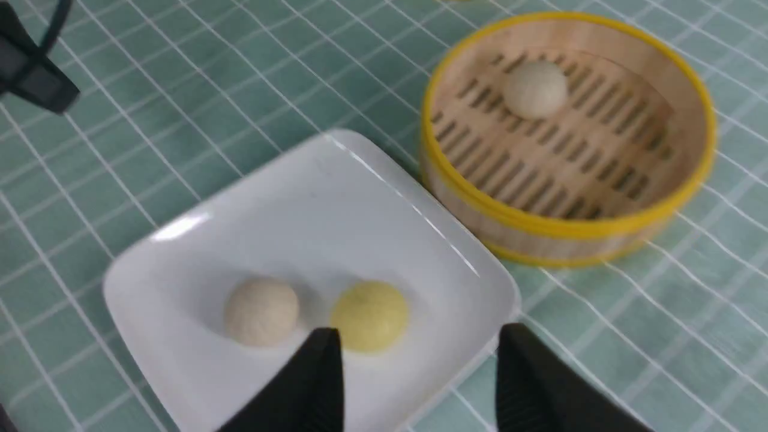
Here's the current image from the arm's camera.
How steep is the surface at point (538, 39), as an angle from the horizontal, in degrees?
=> 77
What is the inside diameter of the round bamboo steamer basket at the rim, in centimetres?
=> 21.1
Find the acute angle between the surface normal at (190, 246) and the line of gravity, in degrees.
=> 21
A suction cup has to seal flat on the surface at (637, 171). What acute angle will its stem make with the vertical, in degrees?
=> 11
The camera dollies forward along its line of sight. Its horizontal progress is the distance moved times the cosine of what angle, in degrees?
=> 59
